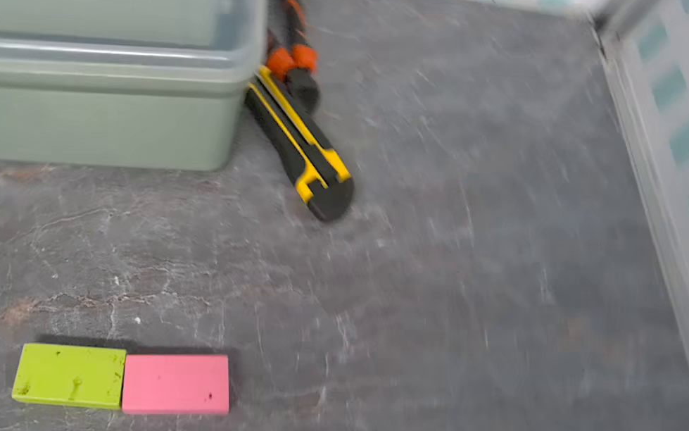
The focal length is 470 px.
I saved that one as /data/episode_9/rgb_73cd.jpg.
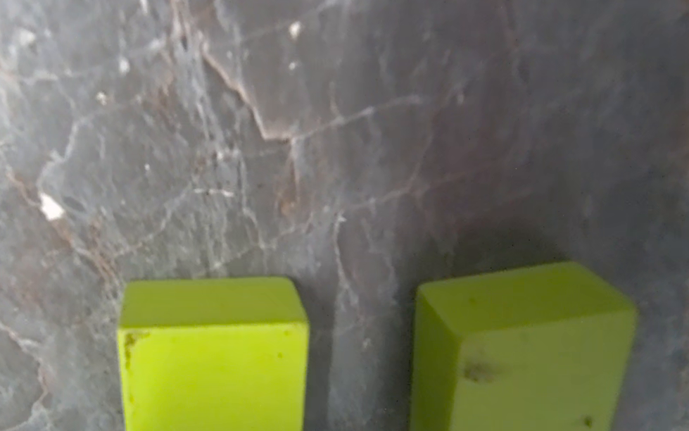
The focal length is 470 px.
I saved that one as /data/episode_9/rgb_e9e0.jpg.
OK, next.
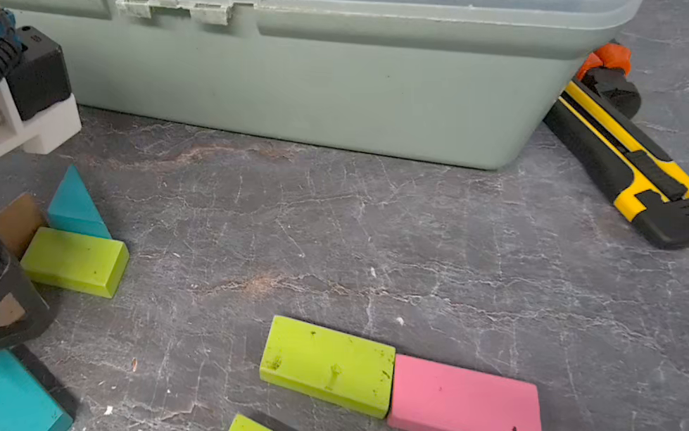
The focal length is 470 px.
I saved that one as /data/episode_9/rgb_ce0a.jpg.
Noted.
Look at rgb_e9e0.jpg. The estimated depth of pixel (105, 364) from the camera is 82 millimetres.
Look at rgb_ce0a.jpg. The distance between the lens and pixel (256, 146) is 341 millimetres.
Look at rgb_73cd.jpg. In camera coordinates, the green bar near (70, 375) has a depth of 238 millimetres.
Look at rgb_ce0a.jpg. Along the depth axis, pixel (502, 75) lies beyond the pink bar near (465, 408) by 39 millimetres.
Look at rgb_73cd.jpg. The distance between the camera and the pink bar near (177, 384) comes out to 254 millimetres.
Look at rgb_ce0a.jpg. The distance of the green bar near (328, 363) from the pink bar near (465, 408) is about 61 millimetres.
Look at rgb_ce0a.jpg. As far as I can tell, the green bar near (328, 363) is 236 millimetres from the camera.
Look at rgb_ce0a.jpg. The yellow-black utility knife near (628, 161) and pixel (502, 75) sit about 107 millimetres from each other.
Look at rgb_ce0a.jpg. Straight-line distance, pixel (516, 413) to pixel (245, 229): 164 millimetres.
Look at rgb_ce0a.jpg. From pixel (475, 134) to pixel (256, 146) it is 139 millimetres.
